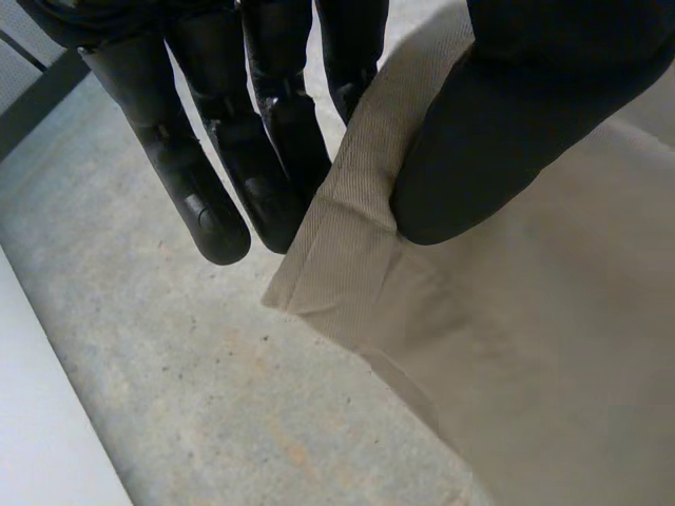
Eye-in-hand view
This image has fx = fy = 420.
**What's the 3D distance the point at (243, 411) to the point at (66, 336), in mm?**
420 mm

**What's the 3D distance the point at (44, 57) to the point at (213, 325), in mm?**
888 mm

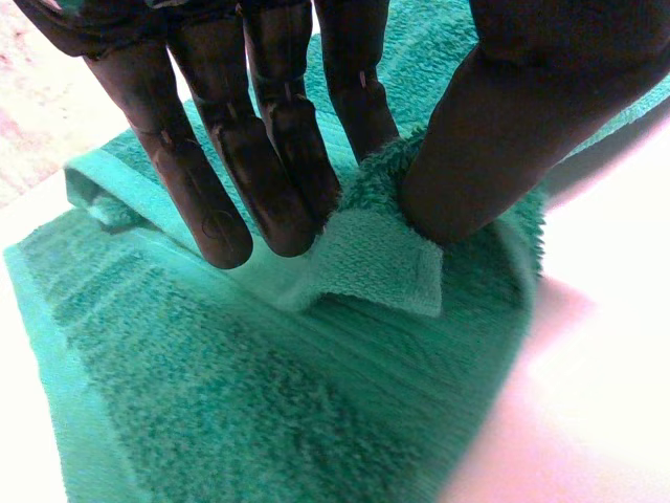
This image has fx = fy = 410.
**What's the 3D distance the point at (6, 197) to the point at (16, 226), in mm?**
224 mm

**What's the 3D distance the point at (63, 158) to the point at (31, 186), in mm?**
60 mm

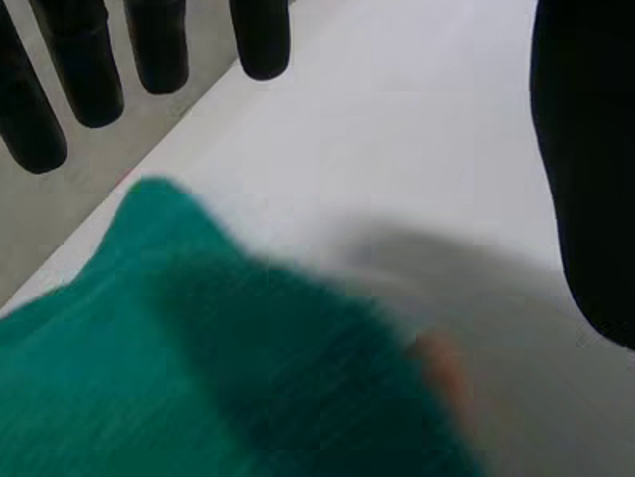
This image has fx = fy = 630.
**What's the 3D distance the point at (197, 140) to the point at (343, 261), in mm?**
304 mm

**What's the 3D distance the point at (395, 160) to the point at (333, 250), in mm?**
48 mm

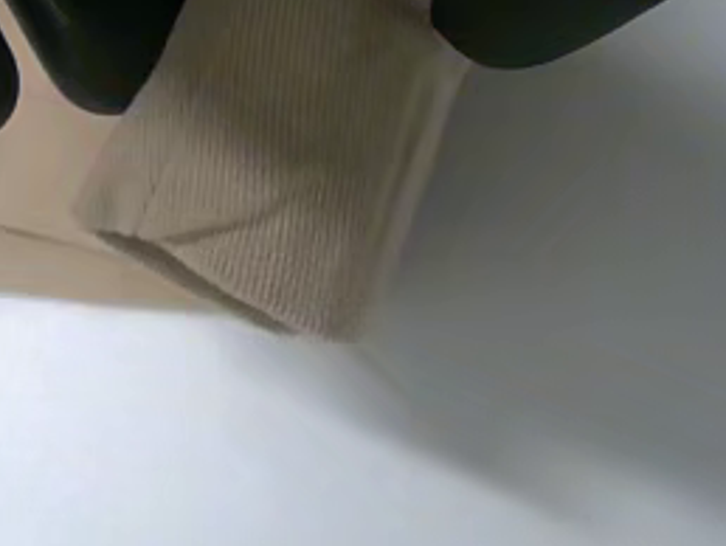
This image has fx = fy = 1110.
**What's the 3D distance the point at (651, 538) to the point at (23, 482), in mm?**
142 mm

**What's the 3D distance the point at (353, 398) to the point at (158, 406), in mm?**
49 mm

